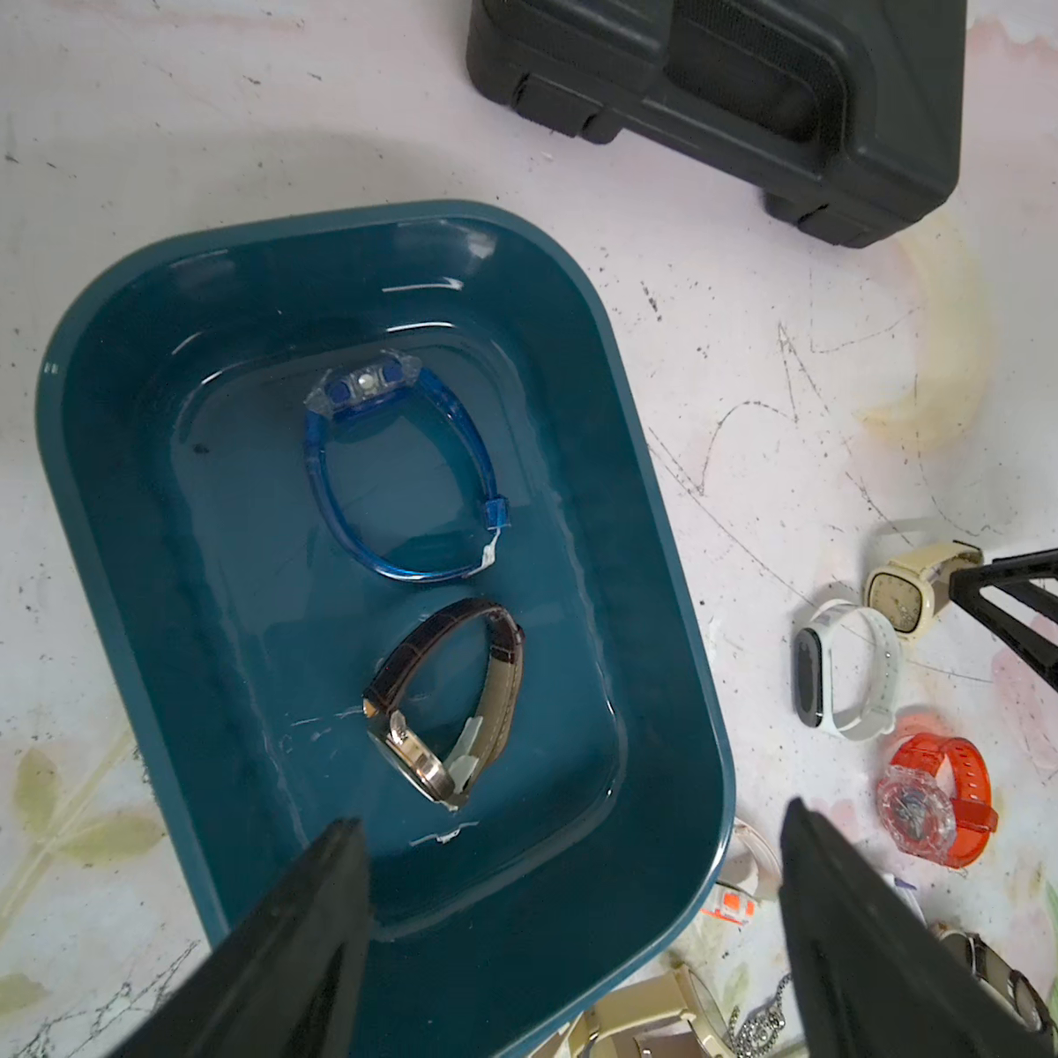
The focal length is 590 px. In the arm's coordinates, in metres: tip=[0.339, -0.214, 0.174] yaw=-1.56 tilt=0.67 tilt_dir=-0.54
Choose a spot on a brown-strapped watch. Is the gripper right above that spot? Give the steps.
Brown-strapped watch: at (415, 756)
Going straight down, the gripper lands at: (429, 686)
Offset right in the picture ≈ -0.008 m
Offset up in the picture ≈ -0.018 m
Picture right, in the arm's axes = (cos(yaw), sin(yaw)) = (cos(-1.56), sin(-1.56)) = (0.011, -1.000)
Picture up, in the arm's axes = (-sin(yaw), cos(yaw)) = (1.000, 0.011)
Move = offset right * picture right + offset up * picture up = -0.008 * (0.011, -1.000) + (-0.018) * (1.000, 0.011) = (-0.018, 0.008) m
Goal = tip + move = (0.339, -0.214) + (-0.018, 0.008) = (0.321, -0.206) m
Distance to move = sqrt((-0.018)^2 + 0.008^2) = 0.01970 m
Lined up (within 0.02 m)? 0.01970 < 0.02, so yes
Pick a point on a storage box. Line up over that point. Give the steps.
Storage box: at (127, 512)
Going straight down, the gripper lands at: (429, 686)
Offset right in the picture ≈ -0.092 m
Offset up in the picture ≈ 0.059 m
Picture right, in the arm's axes = (cos(yaw), sin(yaw)) = (cos(-1.56), sin(-1.56)) = (0.011, -1.000)
Picture up, in the arm's axes = (-sin(yaw), cos(yaw)) = (1.000, 0.011)
Move = offset right * picture right + offset up * picture up = -0.092 * (0.011, -1.000) + 0.059 * (1.000, 0.011) = (0.058, 0.093) m
Goal = tip + move = (0.339, -0.214) + (0.058, 0.093) = (0.397, -0.121) m
Distance to move = sqrt(0.058^2 + 0.093^2) = 0.110 m
Lined up before the move (within 0.02 m)? 0.110 >= 0.02, so no
